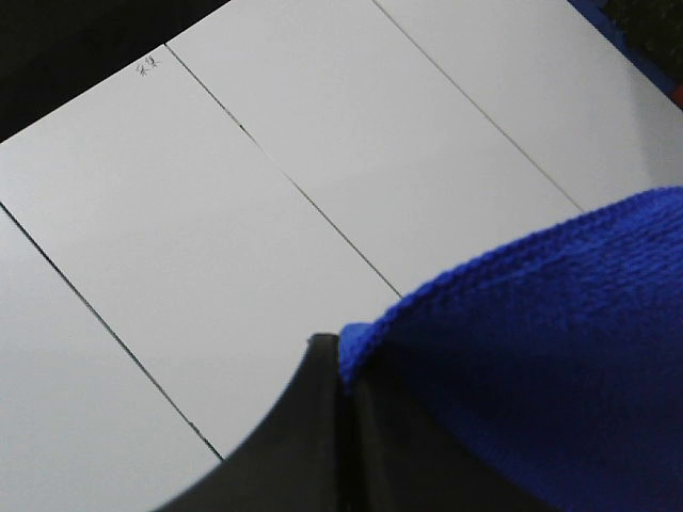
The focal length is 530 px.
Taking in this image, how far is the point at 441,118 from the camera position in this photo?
108.6 cm

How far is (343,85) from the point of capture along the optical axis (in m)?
1.07

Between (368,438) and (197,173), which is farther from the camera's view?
(197,173)

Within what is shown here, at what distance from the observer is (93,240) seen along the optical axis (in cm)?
90.3

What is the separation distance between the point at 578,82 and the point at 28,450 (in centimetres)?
123.7

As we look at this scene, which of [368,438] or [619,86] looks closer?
[368,438]

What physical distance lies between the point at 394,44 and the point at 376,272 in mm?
496

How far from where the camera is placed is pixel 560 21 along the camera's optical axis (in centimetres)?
119.1

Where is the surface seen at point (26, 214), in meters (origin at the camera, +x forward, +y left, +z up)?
(0.888, 0.524, 0.030)

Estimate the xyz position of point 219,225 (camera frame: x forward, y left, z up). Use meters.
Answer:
(0.952, 0.217, 0.013)

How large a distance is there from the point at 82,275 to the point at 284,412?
905 millimetres

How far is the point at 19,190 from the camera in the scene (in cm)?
89.4

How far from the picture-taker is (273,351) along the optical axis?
90.4 centimetres

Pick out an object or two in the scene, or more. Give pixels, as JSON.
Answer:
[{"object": "towel", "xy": [534, 353]}]

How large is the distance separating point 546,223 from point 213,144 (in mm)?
669

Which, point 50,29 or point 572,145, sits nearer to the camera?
point 572,145

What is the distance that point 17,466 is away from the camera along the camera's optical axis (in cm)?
79.0

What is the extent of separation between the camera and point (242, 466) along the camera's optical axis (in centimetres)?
6.9
